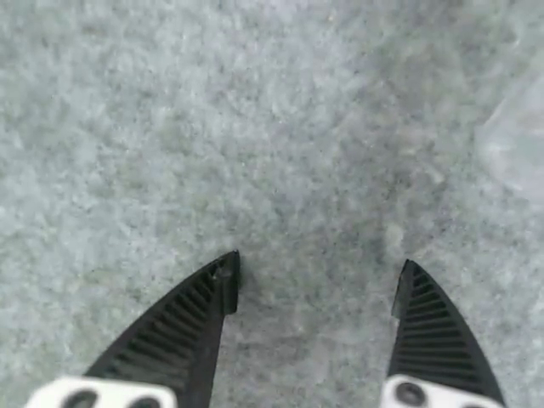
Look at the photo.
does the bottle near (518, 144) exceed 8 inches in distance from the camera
no
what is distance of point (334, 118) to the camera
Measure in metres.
It's about 0.123 metres away.
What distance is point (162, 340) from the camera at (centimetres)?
Looks like 8.9 centimetres.
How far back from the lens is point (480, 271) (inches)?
Around 5.4 inches.
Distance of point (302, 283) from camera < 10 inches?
yes
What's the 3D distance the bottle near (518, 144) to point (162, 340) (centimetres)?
Roughly 12.9 centimetres.
